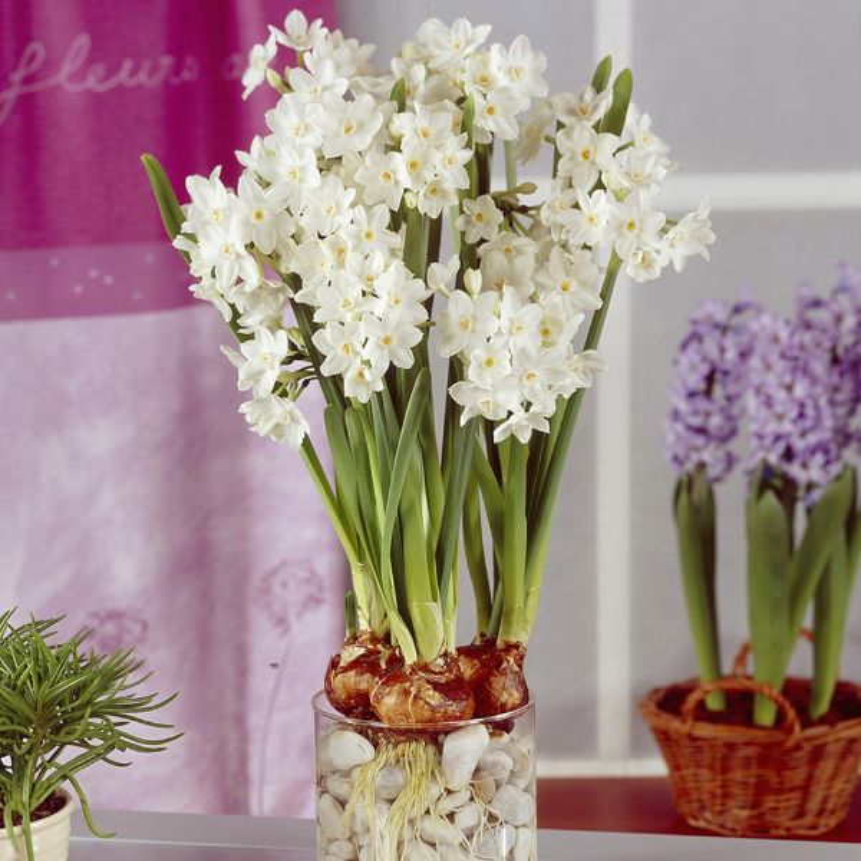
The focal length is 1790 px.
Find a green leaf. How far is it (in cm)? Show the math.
Location: (768, 596)
Opposite edges: (768, 490), (768, 725)
Span in the image = 725 - 490 = 235 px
Real span ≈ 17.9 cm
Distance = focal length · real span / span in the image = 1790 · 17.9 / 235 = 136.3 cm
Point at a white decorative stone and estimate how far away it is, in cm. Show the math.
Location: (462, 754)
Opposite edges: (448, 787), (477, 723)
Span in the image = √((477 - 448)² + (787 - 723)²) = 70 px
Real span ≈ 2.7 cm
Distance = focal length · real span / span in the image = 1790 · 2.7 / 70 = 69.0 cm
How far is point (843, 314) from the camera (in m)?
1.360
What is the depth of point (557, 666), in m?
1.538
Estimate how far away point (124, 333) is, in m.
1.421
